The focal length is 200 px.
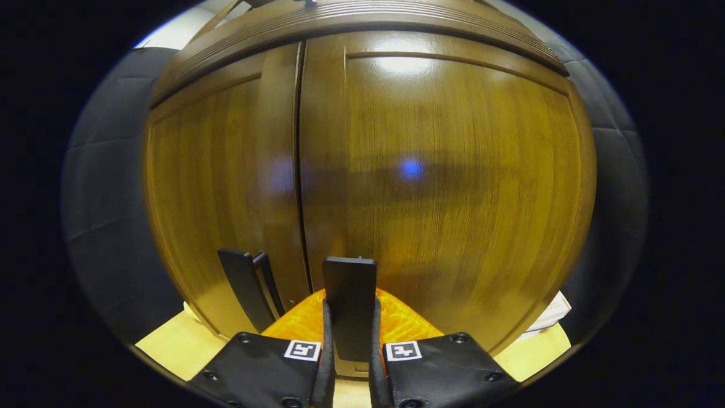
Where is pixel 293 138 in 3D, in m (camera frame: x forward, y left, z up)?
(0.122, 0.047, 0.051)

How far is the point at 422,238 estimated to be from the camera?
0.13 metres

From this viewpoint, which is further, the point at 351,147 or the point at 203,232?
the point at 203,232

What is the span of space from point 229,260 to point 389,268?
4.97 inches

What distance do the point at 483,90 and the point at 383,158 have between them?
10.1 cm

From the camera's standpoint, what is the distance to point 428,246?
0.440 ft

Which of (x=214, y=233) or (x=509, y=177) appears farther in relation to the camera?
(x=214, y=233)

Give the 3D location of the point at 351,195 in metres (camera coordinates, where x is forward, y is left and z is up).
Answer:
(0.134, 0.007, 0.007)

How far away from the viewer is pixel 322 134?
0.12 m

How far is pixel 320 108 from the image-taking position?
4.52 inches

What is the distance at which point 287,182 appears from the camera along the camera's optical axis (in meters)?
0.13

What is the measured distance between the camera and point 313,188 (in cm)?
12.9

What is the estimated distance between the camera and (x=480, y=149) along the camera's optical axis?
116mm

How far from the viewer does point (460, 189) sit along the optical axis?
4.88 inches

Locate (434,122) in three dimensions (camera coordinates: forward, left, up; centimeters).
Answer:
(11.5, -4.9, 6.1)

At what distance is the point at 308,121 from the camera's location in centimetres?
11.7

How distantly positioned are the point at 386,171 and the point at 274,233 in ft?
0.33

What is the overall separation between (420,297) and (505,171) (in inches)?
5.39

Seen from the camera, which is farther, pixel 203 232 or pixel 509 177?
pixel 203 232

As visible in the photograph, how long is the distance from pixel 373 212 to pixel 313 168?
5.2 centimetres
